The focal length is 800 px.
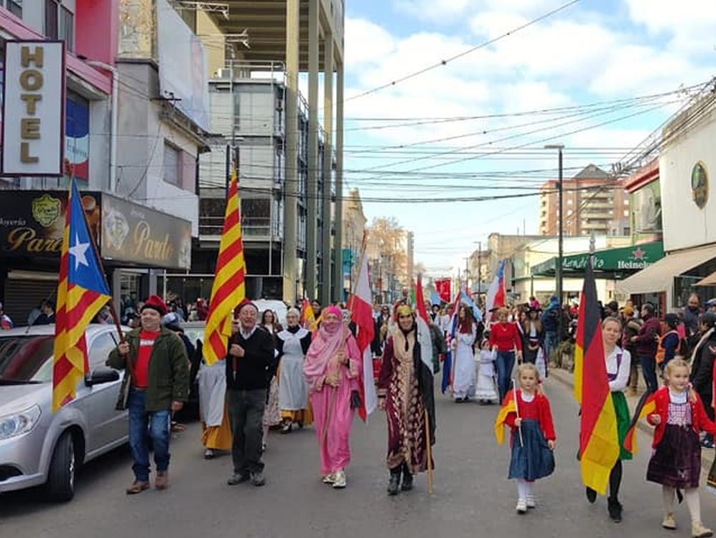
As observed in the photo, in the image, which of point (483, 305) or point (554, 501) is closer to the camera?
point (554, 501)

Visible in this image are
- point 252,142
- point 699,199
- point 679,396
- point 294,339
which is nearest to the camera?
point 679,396

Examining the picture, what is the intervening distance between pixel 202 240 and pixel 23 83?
27418 mm

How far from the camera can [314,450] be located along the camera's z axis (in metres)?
9.97

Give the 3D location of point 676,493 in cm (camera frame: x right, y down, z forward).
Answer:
(271, 192, 661)

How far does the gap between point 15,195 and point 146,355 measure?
9.85m

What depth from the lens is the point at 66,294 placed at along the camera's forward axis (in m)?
7.48

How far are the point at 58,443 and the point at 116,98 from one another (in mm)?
16704

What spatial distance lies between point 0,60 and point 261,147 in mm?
24726

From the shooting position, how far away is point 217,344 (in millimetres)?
8475

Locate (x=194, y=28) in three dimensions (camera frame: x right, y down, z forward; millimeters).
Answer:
(-7925, -11708, 40038)

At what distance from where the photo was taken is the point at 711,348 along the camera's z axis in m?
8.30

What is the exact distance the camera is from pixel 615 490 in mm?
6616

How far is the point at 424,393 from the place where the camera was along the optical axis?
754 centimetres

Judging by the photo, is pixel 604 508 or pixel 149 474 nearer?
pixel 604 508

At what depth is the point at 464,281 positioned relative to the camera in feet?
74.7

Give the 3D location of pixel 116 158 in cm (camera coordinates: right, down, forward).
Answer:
(-664, -305, 2279)

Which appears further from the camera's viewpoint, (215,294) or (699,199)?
(699,199)

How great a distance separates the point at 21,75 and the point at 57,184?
168 inches

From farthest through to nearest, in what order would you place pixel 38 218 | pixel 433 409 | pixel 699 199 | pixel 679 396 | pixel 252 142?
pixel 252 142 > pixel 699 199 > pixel 38 218 > pixel 433 409 > pixel 679 396

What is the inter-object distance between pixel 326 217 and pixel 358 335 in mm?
39646

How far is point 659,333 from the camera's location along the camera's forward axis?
12.6 m

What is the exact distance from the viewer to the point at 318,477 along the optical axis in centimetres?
828
